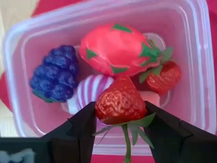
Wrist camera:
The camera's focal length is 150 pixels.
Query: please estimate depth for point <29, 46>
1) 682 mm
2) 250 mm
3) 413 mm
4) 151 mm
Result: 4
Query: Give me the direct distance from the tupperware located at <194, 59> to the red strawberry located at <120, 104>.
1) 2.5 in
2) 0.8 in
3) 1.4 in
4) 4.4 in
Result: 1
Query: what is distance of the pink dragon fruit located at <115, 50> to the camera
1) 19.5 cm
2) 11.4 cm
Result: 2
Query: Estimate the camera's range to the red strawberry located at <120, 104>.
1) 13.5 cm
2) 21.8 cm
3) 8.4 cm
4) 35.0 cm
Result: 3
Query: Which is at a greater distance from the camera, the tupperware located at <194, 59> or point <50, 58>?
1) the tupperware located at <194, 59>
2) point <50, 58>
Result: 2
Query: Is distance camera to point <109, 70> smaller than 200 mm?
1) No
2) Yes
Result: 2
